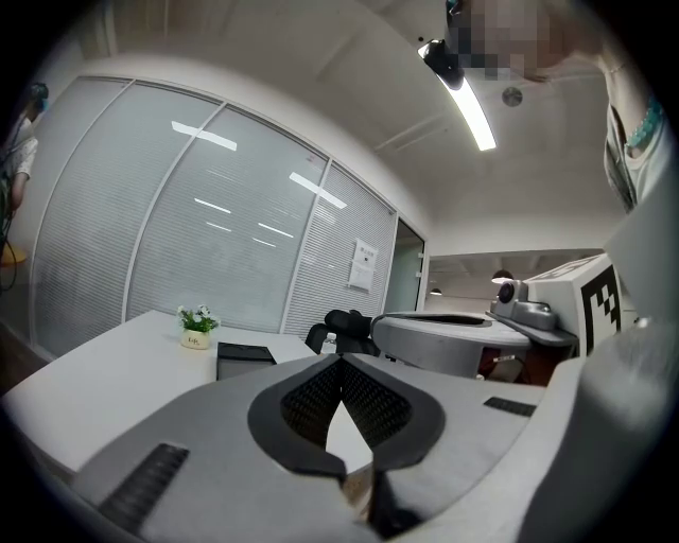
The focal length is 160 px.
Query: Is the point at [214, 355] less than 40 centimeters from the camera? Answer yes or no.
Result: No.
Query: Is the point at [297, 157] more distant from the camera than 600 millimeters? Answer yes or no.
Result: Yes.
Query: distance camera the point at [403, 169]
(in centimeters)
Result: 223.0 centimeters.
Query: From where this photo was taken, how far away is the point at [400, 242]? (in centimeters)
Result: 273.6 centimeters.
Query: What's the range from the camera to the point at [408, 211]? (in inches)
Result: 87.1 inches.
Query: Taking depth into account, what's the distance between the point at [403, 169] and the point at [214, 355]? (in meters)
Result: 3.064 meters.
